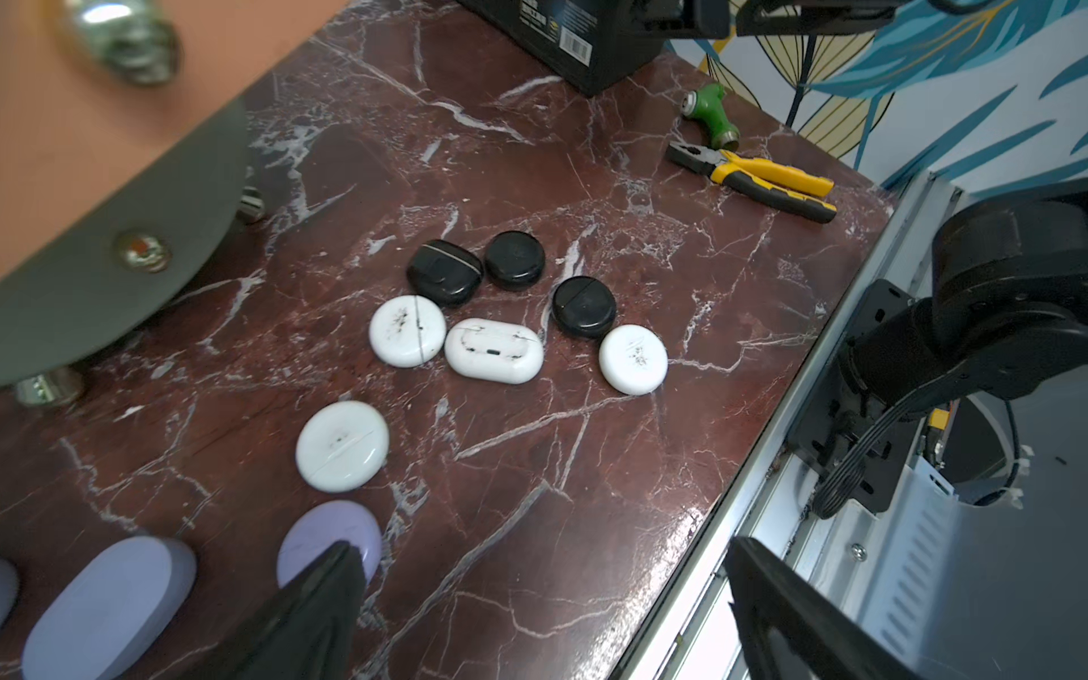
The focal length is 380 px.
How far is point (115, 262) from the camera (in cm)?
20.9
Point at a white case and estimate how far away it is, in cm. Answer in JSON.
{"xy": [493, 350], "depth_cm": 25.6}
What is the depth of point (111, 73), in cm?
9.3
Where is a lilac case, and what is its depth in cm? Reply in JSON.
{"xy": [115, 607], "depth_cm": 17.3}
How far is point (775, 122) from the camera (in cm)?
45.9
